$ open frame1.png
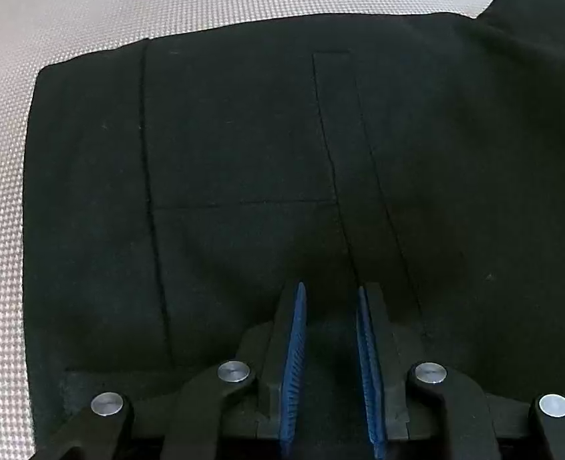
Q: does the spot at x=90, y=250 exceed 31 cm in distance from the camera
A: no
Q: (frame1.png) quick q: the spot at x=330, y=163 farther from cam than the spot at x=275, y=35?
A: no
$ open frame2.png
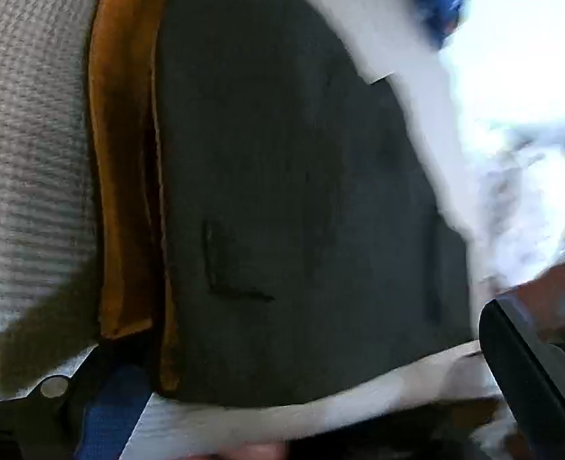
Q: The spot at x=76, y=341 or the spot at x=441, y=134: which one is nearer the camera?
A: the spot at x=76, y=341
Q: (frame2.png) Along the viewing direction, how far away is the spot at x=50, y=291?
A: 10.4 cm
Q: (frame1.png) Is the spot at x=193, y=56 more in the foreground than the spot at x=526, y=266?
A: no
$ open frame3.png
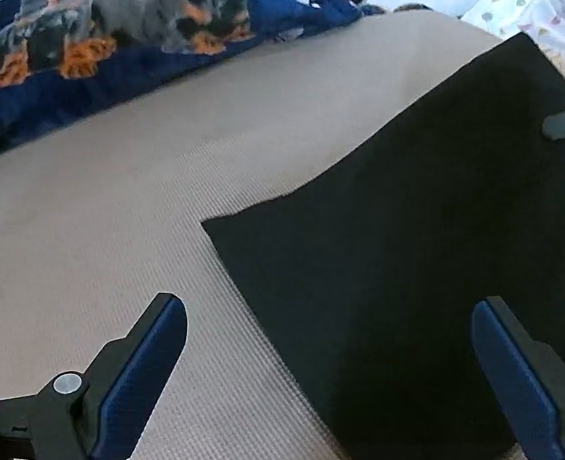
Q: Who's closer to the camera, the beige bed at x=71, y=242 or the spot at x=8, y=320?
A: the spot at x=8, y=320
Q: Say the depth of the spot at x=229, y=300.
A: 29.0 cm
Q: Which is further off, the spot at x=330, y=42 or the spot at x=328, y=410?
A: the spot at x=330, y=42
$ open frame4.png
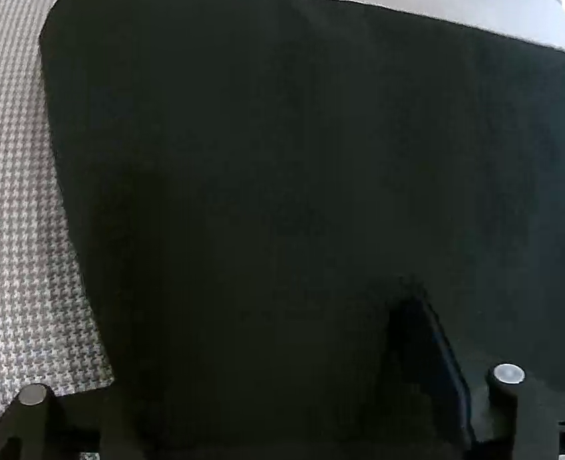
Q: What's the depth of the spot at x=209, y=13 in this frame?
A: 13.0 cm
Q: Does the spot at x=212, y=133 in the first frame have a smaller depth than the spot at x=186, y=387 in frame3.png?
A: yes
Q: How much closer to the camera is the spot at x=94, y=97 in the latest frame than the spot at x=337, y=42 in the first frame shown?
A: 5.9 cm
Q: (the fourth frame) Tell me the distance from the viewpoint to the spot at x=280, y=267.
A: 11.6 cm
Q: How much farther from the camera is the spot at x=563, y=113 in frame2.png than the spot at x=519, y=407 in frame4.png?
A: 110.7 cm
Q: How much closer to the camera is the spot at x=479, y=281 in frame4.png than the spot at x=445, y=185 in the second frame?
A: 44.3 cm
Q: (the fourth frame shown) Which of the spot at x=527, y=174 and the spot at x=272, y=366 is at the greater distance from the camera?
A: the spot at x=527, y=174
